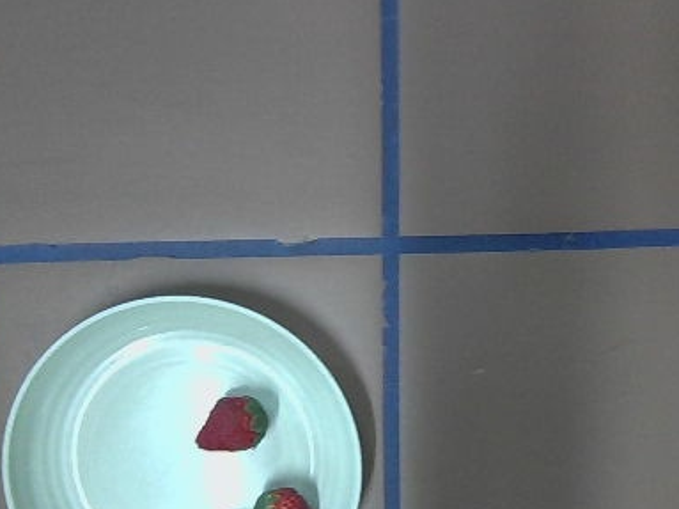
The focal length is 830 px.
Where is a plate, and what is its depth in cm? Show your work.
Position in the image: (109, 477)
Edges: (5, 450), (360, 472)
Size in pixels = √((360 - 5)² + (472 - 450)²) = 356 px
Physical size ≈ 19.5 cm
Distance from the camera = focal length · physical size / size in pixels = 830 · 19.5 / 356 = 45.5 cm
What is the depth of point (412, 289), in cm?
46.5
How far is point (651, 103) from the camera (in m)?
0.448
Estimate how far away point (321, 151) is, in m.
0.450
